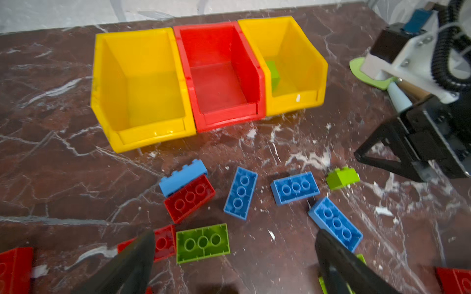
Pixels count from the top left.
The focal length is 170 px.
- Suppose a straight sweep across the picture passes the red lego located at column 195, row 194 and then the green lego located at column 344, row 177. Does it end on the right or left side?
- right
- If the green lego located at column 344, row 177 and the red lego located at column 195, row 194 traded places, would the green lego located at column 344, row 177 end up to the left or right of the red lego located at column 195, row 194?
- left
